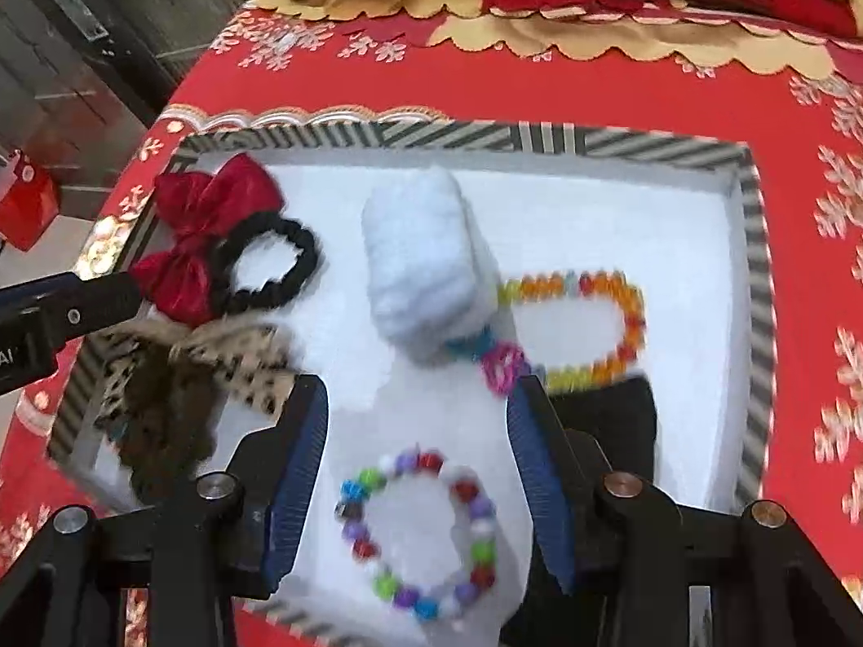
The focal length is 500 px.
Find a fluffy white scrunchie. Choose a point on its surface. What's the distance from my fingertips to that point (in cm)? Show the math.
Where the fingertips would meet: at (413, 400), depth ≈ 12.9 cm
Fluffy white scrunchie: at (434, 277), depth ≈ 18.8 cm
Forward = object depth - fingertip depth = 18.8 - 12.9 = 5.9 cm
Right of the fingertips ≈ 0.8 cm
Down from the fingertips ≈ -3.1 cm
Distance = √(forward² + right² + down²) = √(5.9² + 0.8² + (-3.1)²) = 6.7 cm
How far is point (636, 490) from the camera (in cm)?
7.3
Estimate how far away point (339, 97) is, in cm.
33.3
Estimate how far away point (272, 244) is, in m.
0.28
